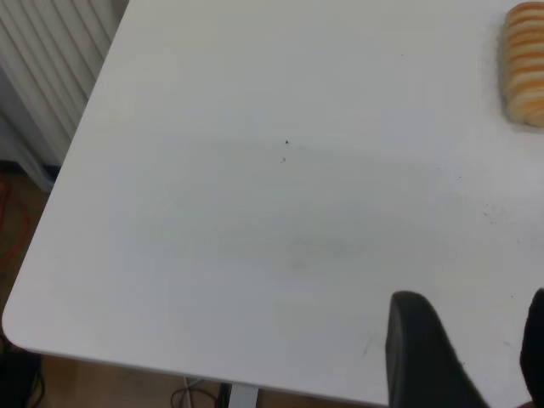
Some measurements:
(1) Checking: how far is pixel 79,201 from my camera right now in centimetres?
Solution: 49.0
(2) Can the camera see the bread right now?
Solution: yes
